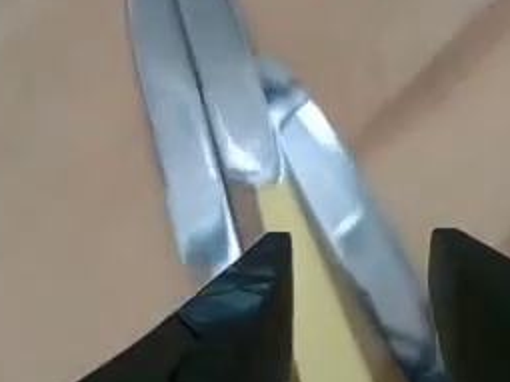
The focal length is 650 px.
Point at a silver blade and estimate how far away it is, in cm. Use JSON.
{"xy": [201, 217], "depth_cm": 16.6}
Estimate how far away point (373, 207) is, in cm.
17.0
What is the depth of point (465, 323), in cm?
8.7
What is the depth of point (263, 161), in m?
0.171
